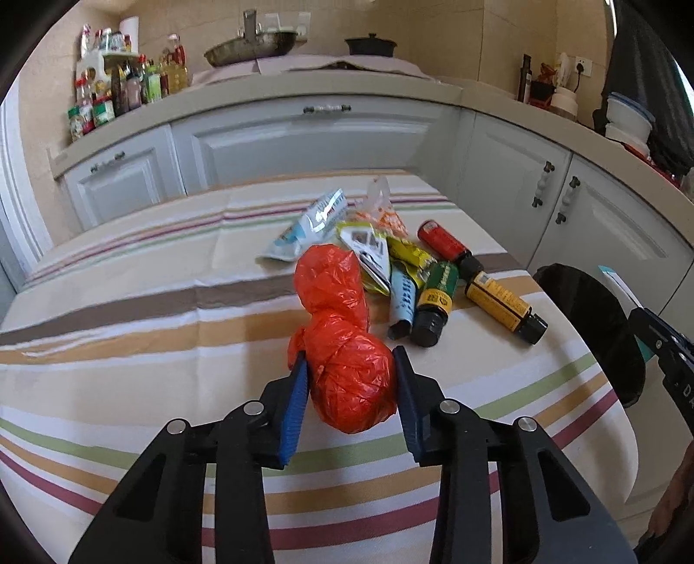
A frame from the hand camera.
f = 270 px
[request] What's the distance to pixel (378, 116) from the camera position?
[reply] 0.594 m.
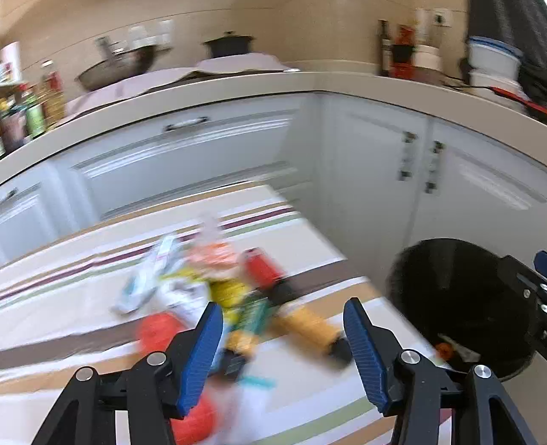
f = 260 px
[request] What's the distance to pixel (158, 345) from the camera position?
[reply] 0.147 m.
